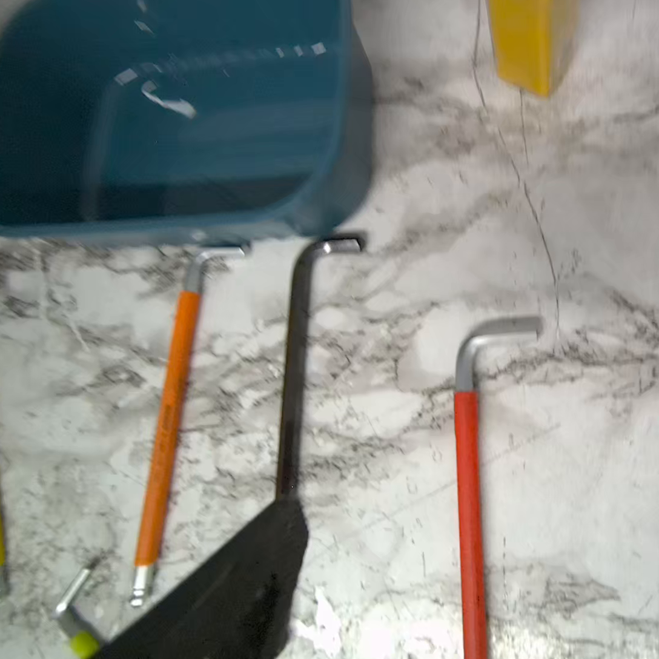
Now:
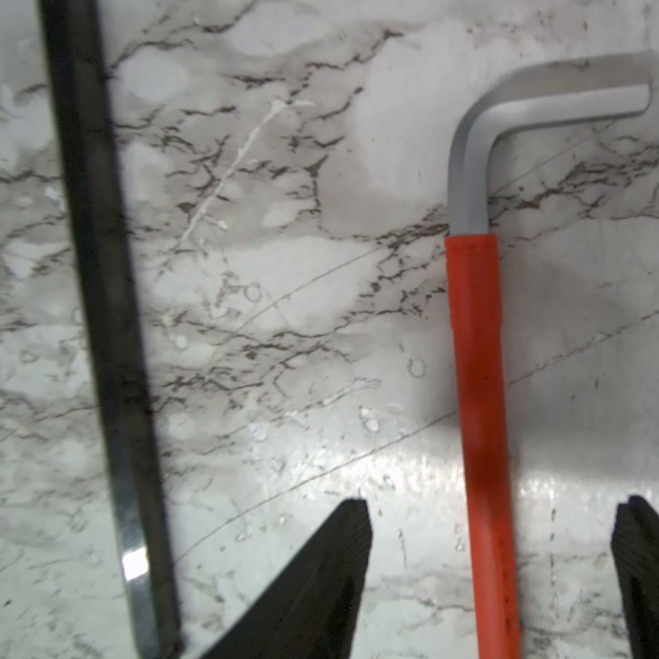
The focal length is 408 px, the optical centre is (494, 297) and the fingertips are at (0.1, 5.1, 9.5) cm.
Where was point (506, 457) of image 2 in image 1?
[480, 505]
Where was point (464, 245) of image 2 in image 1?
[462, 395]
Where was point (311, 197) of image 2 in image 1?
[393, 372]
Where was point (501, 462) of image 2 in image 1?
[476, 505]
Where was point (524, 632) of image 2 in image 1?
[489, 618]
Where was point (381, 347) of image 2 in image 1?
[420, 446]
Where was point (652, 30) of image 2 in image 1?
[541, 307]
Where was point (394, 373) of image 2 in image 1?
[426, 459]
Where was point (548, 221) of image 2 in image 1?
[500, 385]
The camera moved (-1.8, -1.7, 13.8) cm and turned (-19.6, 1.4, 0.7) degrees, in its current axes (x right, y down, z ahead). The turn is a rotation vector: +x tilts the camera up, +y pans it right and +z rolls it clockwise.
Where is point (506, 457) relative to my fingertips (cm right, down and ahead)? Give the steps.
In image 1: (480, 505)
Lens distortion: small, but non-square pixels can throw off triangulation
Depth: about 11.2 cm
Right of the camera: about 0.3 cm
Down from the camera: about 4.1 cm
Offset = (right, down, depth) - fingertips = (0.3, 4.1, 11.2) - (0.1, 5.1, 9.5) = (0.2, -1.0, 1.7) cm
Would closing now pinch that exact spot? no
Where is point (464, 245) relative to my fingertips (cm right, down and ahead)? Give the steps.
In image 1: (462, 395)
Lens distortion: small, but non-square pixels can throw off triangulation
Depth: about 10.3 cm
Right of the camera = (x - centre x) * depth / focal length = (464 - 494) * 10.3 / 408 = -0.8 cm
Down from the camera = (y - centre y) * depth / focal length = (245 - 297) * 10.3 / 408 = -1.3 cm
Offset = (right, down, depth) - fingertips = (-0.8, -1.3, 10.3) - (0.1, 5.1, 9.5) = (-0.9, -6.4, 0.8) cm
Would closing now pinch that exact spot? no
